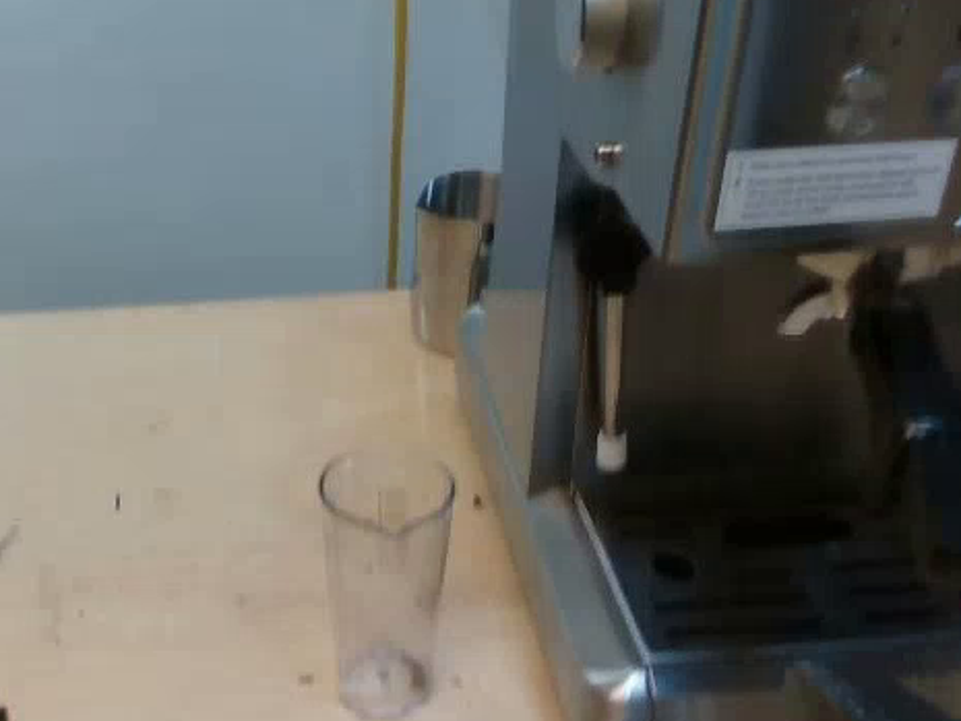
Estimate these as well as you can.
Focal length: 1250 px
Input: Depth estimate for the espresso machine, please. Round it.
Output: 0.52 m
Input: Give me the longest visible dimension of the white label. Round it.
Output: 0.07 m
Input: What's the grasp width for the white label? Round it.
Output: 0.02 m
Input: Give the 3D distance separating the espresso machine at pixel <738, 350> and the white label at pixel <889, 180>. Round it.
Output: 0.16 m
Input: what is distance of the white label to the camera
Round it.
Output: 0.37 m
